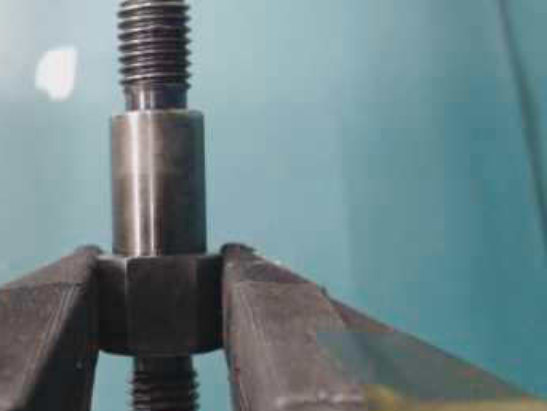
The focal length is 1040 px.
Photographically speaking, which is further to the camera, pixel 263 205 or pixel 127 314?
pixel 263 205

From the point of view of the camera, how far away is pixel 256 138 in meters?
0.338

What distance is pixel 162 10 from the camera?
0.159 metres

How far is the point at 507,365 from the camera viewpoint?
31.9 centimetres

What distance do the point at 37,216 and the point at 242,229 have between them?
0.064m

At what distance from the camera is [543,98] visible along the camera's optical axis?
1.174ft

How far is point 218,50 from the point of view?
0.349 m

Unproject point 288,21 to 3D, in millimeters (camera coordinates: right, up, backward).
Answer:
(5, 62, -357)

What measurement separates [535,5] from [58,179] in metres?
0.176

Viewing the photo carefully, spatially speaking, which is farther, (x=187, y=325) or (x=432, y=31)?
(x=432, y=31)

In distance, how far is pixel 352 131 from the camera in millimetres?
344

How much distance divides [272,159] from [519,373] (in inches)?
3.94

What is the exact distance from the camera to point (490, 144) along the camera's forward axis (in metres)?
0.348

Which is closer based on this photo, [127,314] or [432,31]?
[127,314]

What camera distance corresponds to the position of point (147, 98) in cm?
15.9

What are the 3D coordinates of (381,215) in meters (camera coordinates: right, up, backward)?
(0.034, -0.003, -0.333)

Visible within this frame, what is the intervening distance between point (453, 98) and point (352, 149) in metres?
0.040

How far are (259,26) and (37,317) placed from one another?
0.835 feet

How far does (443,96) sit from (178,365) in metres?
0.219

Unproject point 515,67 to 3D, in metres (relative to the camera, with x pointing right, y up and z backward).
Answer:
(0.081, 0.046, -0.361)

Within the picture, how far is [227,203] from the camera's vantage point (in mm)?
328
